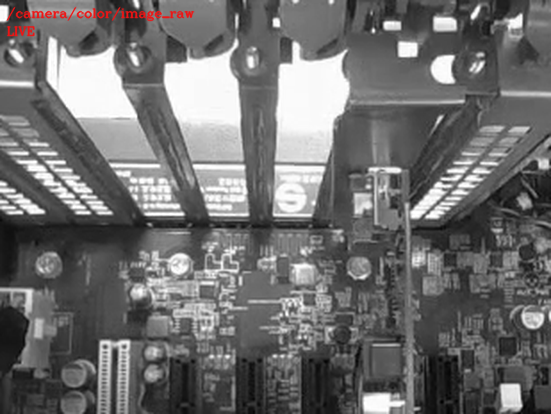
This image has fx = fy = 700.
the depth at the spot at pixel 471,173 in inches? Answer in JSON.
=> {"value_in": 6.9}
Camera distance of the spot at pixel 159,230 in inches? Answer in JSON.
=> {"value_in": 9.3}
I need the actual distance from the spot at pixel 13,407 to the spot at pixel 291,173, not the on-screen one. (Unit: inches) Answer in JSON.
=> {"value_in": 4.6}
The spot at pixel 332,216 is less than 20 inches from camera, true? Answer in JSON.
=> {"value": true}
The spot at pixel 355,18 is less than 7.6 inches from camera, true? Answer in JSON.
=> {"value": true}
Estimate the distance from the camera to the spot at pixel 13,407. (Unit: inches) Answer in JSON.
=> {"value_in": 8.6}
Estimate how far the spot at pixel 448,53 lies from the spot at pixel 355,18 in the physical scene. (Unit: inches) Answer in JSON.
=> {"value_in": 0.7}
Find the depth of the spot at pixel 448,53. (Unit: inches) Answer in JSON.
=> {"value_in": 5.2}
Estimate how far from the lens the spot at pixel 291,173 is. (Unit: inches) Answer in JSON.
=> {"value_in": 7.3}
